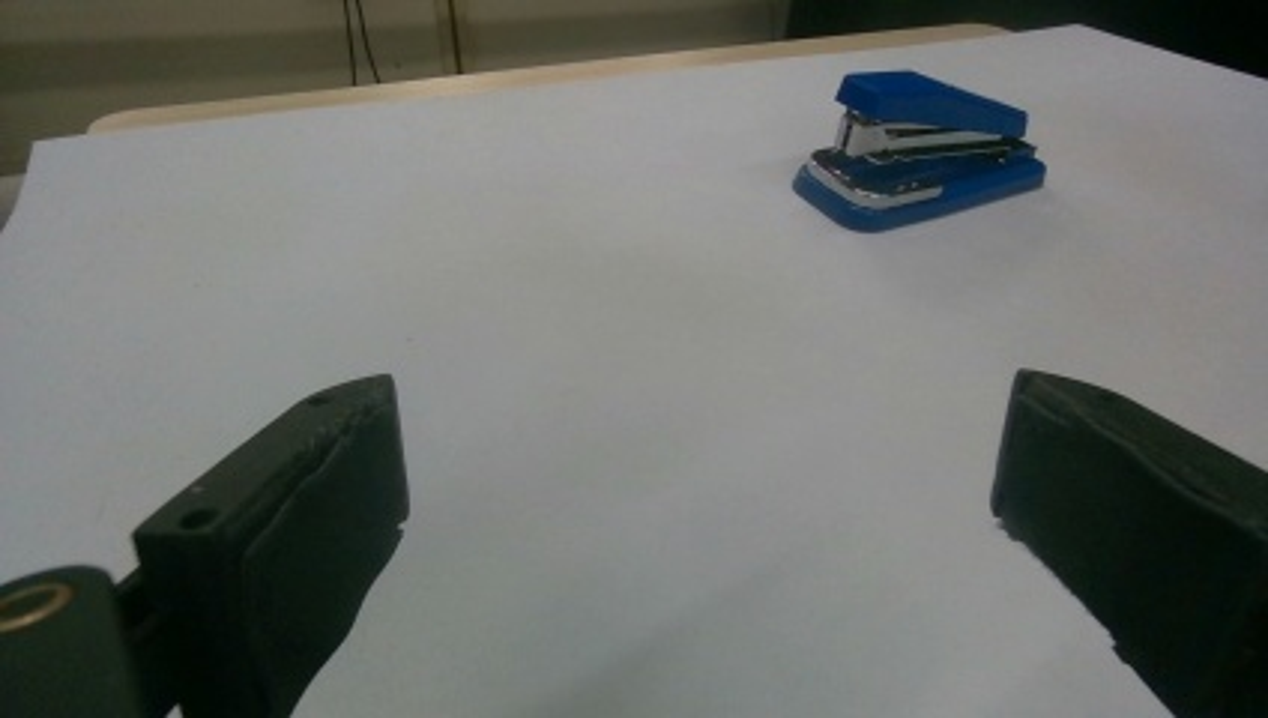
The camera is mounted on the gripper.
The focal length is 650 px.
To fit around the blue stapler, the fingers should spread 66 mm.
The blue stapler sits 308 mm from the camera.
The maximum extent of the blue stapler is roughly 116 mm.
